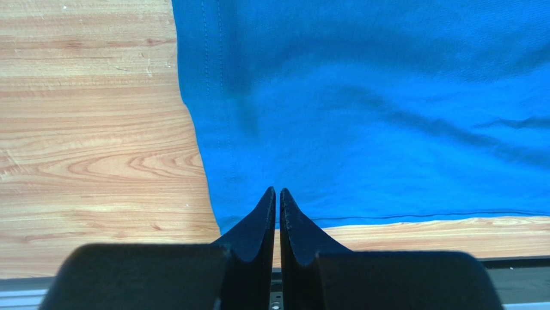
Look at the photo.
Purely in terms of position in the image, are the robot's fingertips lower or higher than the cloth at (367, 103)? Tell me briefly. In the image, the robot's fingertips appear lower than the cloth at (367, 103).
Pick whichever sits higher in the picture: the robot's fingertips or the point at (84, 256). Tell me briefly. In the picture, the robot's fingertips appear higher than the point at (84, 256).
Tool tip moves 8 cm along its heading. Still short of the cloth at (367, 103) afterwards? No.
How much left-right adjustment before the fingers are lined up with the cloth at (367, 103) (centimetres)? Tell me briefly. Taken left-right from the claw, the cloth at (367, 103) is located 5.3 cm right.
